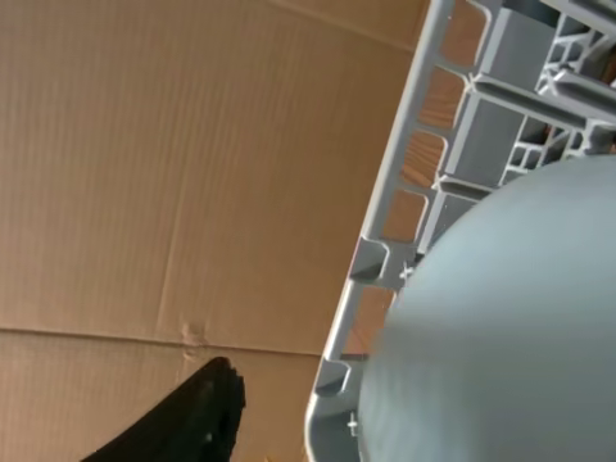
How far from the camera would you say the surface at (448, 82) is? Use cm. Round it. 26 centimeters
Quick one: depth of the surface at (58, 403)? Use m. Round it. 0.48 meters
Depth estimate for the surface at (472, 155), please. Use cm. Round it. 27 centimeters
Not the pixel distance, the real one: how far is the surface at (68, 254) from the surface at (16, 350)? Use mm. 126 millimeters
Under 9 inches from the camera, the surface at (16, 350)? Nope
